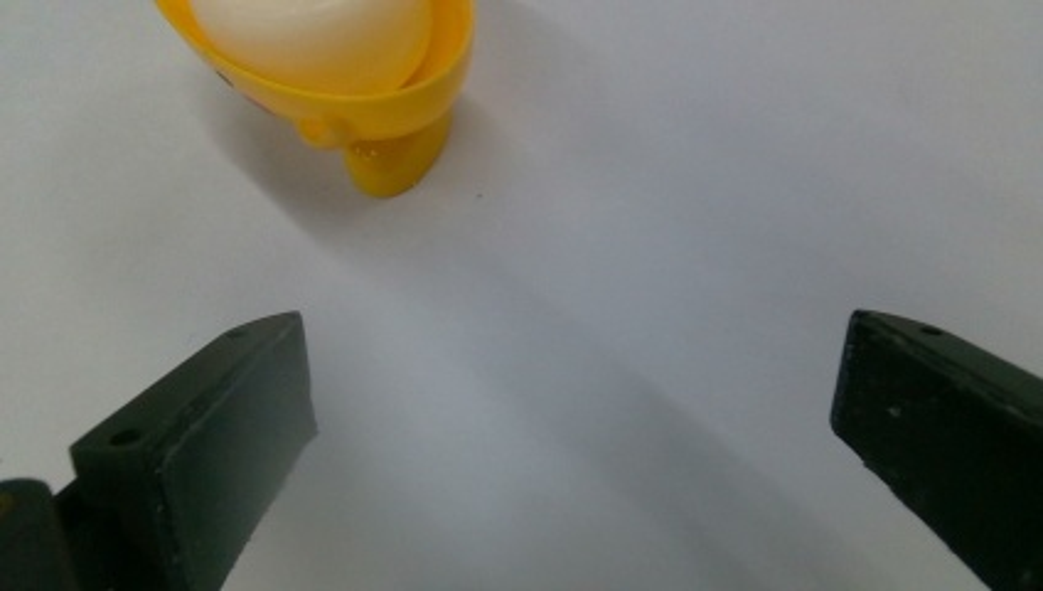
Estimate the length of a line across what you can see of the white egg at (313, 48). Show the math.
Physical size: about 5.6 cm
Edges: (217, 48), (424, 48)
Size in the image = 424 - 217 = 207 px
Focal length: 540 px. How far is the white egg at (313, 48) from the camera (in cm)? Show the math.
Depth = focal length * physical size / size in the image = 540 * 5.6 / 207 = 14.6 cm
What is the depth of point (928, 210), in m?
0.163
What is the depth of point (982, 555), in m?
0.067
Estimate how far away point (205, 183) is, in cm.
19.5
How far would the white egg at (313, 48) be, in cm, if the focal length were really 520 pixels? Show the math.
Depth = focal length * physical size / size in the image = 520 * 5.6 / 207 = 14.1 cm
